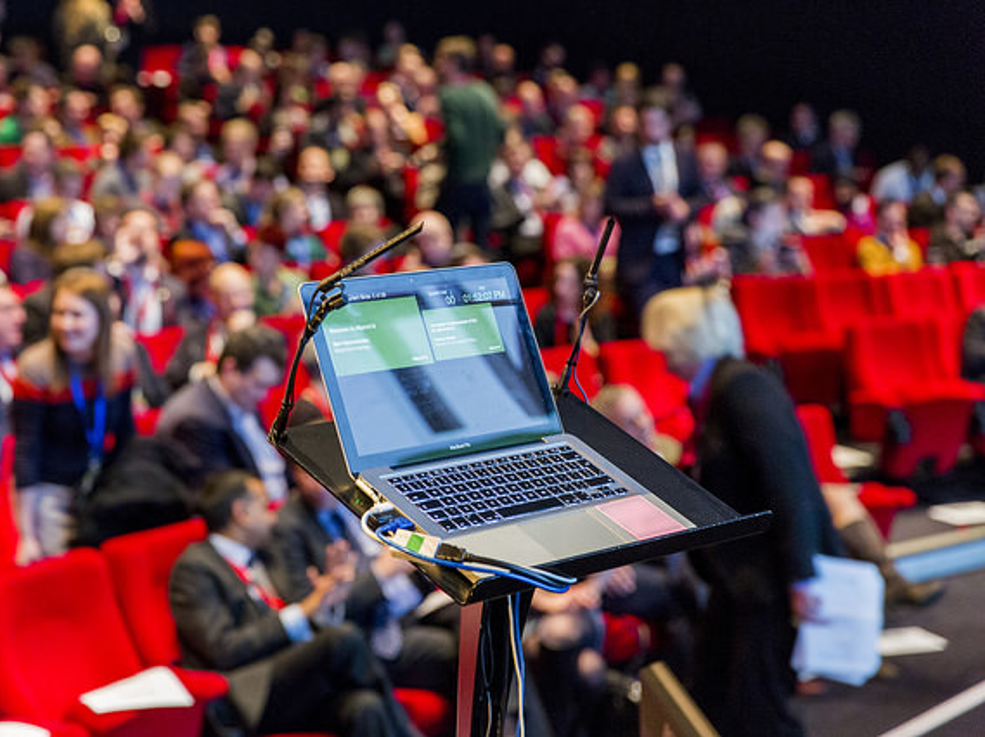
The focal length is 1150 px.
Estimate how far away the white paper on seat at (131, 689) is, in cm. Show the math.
Edge pixels: (79, 699), (187, 689)
Physical span ≈ 20.7 cm
Apparent span = sqrt((187 - 79)^2 + (699 - 689)^2) = 108 px
Depth = focal length * physical span / apparent span = 1150 * 20.7 / 108 = 220.4 cm
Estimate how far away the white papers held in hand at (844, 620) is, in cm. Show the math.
Edge pixels: (838, 557), (838, 682)
Physical span ≈ 22.4 cm
Apparent span = 682 - 557 = 125 px
Depth = focal length * physical span / apparent span = 1150 * 22.4 / 125 = 206.1 cm
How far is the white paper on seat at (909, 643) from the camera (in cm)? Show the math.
Edge pixels: (878, 647), (948, 640)
Physical span ≈ 20.3 cm
Apparent span = sqrt((948 - 878)^2 + (647 - 640)^2) = 70 px
Depth = focal length * physical span / apparent span = 1150 * 20.3 / 70 = 333.5 cm
